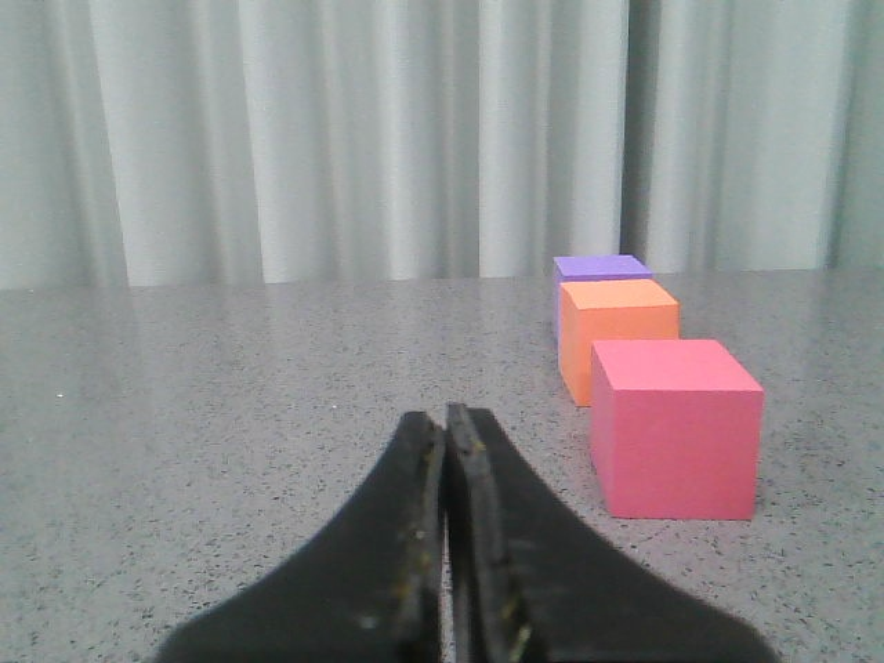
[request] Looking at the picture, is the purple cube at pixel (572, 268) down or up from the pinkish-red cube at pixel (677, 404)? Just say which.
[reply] up
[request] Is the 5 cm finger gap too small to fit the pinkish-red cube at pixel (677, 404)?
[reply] Yep.
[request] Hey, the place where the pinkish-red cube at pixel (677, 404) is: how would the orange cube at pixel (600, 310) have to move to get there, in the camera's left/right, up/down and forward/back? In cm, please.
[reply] right 0.6, down 3.7, back 11.1
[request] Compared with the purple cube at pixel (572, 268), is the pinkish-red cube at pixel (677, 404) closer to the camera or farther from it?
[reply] closer
